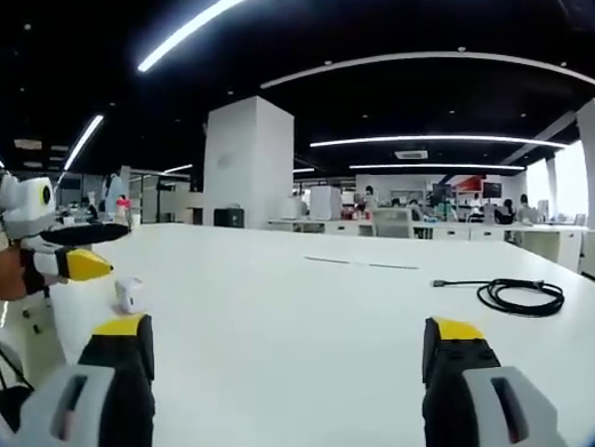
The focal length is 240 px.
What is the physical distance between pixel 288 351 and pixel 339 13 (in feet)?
8.875

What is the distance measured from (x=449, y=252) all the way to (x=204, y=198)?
364.0 cm

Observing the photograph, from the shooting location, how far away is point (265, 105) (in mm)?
3415

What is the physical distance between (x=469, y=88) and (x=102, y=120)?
6.586 metres

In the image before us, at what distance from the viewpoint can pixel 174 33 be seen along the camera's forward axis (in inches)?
60.84

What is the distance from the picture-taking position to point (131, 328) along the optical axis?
0.254 feet

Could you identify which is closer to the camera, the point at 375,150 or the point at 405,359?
the point at 405,359

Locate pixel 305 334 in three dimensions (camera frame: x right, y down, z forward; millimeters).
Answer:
(9, 119, 239)

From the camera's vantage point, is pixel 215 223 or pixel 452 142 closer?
pixel 215 223

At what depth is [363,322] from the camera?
0.863ft

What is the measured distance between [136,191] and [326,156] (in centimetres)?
491.4

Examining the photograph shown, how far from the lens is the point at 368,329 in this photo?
0.244 metres

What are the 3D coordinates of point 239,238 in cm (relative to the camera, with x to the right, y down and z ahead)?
(-26.2, 6.8, 106.7)

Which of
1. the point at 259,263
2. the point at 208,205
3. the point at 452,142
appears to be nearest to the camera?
the point at 259,263

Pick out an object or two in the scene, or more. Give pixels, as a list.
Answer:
- coiled black Type-C cable (514, 295)

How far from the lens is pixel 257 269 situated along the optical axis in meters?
0.521

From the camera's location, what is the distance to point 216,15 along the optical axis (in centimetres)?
142.1

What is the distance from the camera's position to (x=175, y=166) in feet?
16.026
